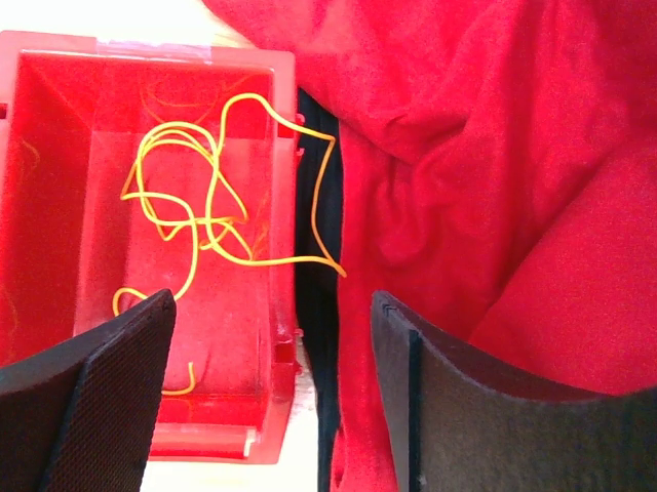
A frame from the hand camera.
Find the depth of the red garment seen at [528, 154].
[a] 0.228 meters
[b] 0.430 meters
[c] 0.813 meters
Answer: a
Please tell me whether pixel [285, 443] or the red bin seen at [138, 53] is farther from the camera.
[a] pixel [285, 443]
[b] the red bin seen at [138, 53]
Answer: a
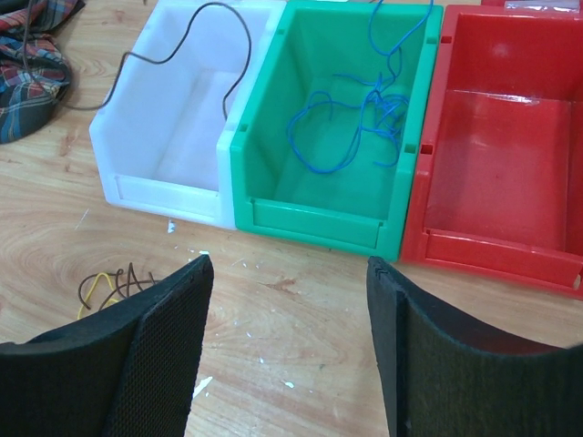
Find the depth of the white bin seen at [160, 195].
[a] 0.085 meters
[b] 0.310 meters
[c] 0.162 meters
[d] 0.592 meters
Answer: b
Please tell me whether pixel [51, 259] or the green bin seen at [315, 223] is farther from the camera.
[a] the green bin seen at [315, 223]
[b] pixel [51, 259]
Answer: b
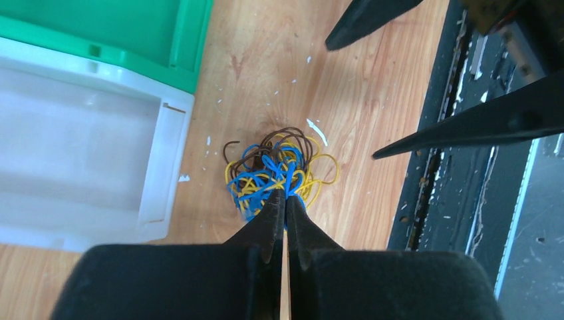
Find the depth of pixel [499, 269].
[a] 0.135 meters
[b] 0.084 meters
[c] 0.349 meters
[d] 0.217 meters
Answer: c
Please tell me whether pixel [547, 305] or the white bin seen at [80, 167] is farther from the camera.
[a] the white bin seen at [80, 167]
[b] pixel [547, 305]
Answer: b
